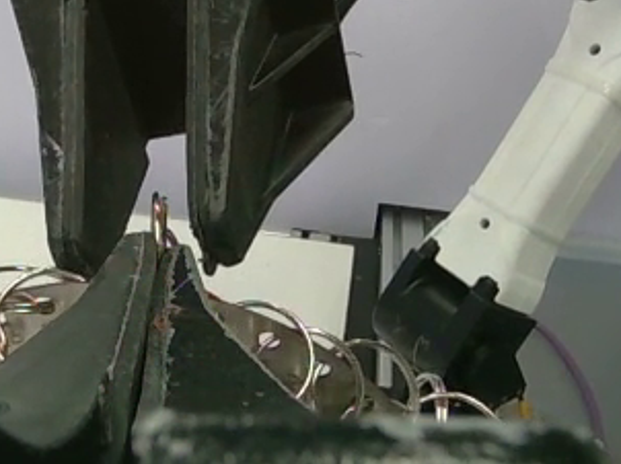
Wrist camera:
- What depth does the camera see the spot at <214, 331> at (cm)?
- about 10.1 centimeters
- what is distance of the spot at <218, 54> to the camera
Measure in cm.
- about 16.8 centimeters
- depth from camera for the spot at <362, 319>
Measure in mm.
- about 717 millimeters
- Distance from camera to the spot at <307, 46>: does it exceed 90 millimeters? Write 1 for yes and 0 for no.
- 1
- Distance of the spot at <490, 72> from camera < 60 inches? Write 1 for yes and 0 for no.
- 1
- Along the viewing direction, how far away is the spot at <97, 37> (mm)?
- about 185 millimeters
